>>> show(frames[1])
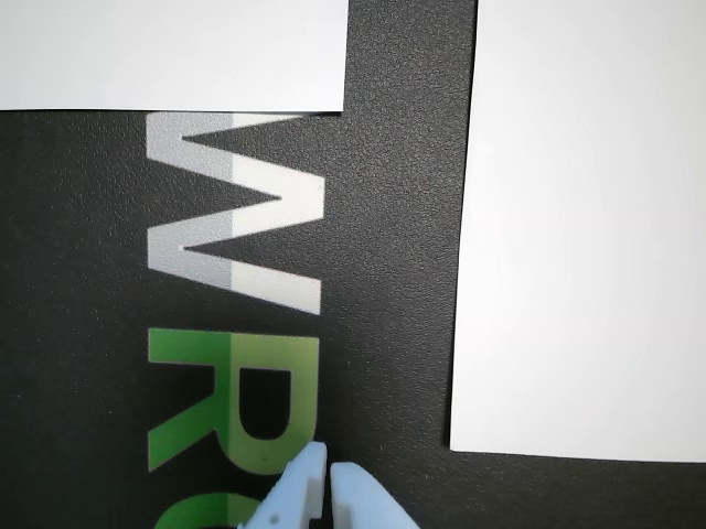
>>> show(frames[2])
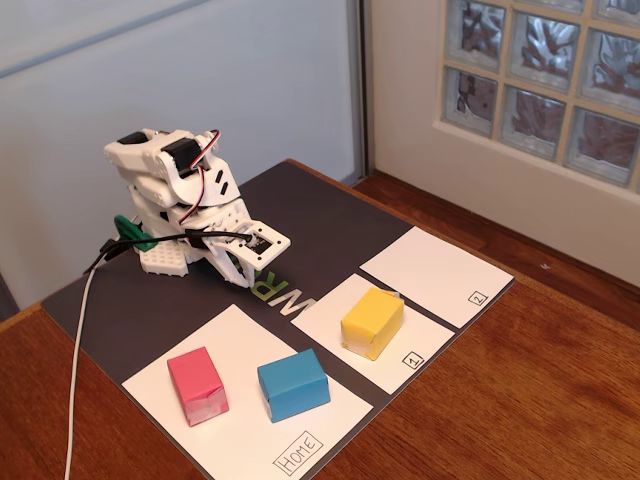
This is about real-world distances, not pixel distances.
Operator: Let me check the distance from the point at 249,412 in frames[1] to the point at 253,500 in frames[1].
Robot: around 1.3 inches
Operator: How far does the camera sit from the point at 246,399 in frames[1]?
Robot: around 5.6 inches
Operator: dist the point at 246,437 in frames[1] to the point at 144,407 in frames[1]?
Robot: around 1.6 inches
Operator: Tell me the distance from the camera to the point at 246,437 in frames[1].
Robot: around 5.7 inches
